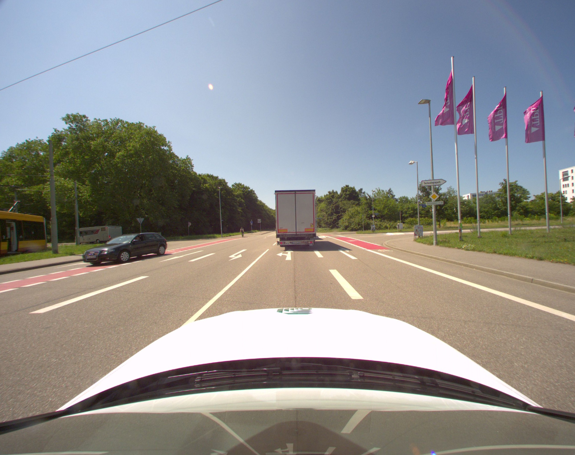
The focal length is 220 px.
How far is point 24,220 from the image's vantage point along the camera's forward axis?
55.9 ft

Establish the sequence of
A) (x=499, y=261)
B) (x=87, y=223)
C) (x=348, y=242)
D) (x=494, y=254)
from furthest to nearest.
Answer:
(x=87, y=223) → (x=348, y=242) → (x=494, y=254) → (x=499, y=261)

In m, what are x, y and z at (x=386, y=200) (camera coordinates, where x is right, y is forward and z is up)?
(18.93, 42.96, 5.03)

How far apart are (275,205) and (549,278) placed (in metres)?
11.1

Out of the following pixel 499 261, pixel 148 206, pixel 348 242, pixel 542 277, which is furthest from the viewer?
pixel 148 206

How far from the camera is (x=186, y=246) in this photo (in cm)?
1961

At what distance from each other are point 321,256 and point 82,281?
895 cm

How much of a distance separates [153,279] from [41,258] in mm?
12697

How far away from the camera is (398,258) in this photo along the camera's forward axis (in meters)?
9.68

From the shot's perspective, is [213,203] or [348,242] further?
[213,203]

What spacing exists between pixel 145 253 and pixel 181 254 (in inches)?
77.3

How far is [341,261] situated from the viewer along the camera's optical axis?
352 inches

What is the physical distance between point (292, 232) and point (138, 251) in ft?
27.7

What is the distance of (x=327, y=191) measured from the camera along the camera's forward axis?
209 ft

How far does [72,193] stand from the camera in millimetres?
32117

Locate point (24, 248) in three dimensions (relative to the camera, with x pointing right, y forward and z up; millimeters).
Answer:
(-20658, 16623, -1723)

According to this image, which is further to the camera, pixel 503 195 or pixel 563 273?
pixel 503 195

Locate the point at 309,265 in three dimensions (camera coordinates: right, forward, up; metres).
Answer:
(0.71, 8.48, -1.51)

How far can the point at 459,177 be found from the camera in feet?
46.6

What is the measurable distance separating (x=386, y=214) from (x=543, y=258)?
37.4 m

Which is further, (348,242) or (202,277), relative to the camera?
(348,242)

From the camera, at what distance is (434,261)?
28.4 ft

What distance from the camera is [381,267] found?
303 inches
